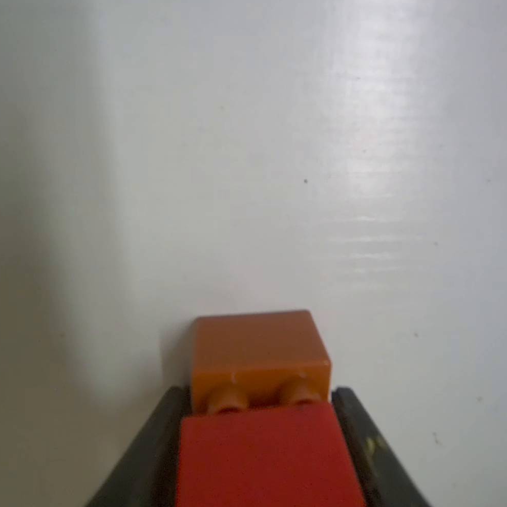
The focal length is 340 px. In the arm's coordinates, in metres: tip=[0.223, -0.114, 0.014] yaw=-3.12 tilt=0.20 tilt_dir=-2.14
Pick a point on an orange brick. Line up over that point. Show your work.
Orange brick: at (257, 351)
Going straight down, the gripper lands at: (258, 387)
Gap right in the picture ≈ -0.001 m
Gap up in the picture ≈ 0.024 m
Picture right, in the arm's axes = (cos(yaw), sin(yaw)) = (cos(-3.12), sin(-3.12)) = (-1.000, -0.022)
Picture up, in the arm's axes = (-sin(yaw), cos(yaw)) = (0.022, -1.000)
Move = gap right × picture right + gap up × picture up = -0.001 × (-1.000, -0.022) + 0.024 × (0.022, -1.000) = (0.002, -0.024) m
Target = tip + move = (0.223, -0.114) + (0.002, -0.024) = (0.225, -0.138) m
Length of the move = √(0.002² + (-0.024)²) = 0.024 m
Lined up to begin with (within 0.02 m)? 0.024 ≥ 0.02, so no
